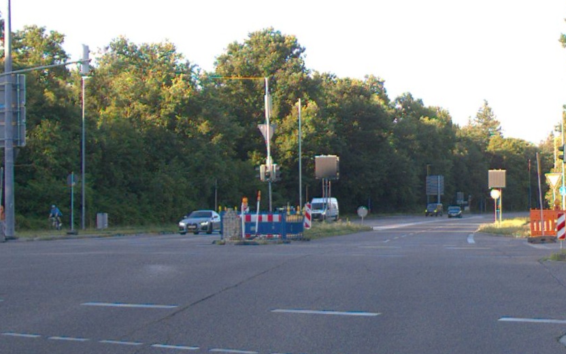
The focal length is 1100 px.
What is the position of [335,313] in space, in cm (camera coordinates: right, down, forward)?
(66, 165, 1395)

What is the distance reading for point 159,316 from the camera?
1412 cm

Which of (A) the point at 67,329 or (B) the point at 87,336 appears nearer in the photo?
(B) the point at 87,336

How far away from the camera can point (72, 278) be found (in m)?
20.9

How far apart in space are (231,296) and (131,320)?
299 cm

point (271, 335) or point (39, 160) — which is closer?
point (271, 335)

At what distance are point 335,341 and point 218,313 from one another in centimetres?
346

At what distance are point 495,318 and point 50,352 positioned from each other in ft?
16.9

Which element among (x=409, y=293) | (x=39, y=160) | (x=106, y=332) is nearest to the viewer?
(x=106, y=332)

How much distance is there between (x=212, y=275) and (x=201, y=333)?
28.9 feet

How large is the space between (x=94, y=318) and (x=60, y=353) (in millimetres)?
3241

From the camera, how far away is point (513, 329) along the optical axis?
11.9 meters

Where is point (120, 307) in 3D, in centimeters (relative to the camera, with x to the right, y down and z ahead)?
(-220, 170, 1543)

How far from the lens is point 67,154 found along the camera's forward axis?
82.6 metres

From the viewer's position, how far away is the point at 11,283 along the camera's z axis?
794 inches

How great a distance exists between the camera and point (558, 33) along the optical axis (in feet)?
255

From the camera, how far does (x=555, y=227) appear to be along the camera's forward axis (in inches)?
1270

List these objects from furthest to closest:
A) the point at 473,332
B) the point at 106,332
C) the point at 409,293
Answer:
the point at 409,293 > the point at 106,332 > the point at 473,332

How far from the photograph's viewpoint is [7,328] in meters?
13.0

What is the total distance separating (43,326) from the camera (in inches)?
522

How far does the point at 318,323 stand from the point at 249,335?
1.26 m

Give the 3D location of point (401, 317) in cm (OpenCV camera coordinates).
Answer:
(144, 164, 1336)

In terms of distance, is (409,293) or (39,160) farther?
(39,160)
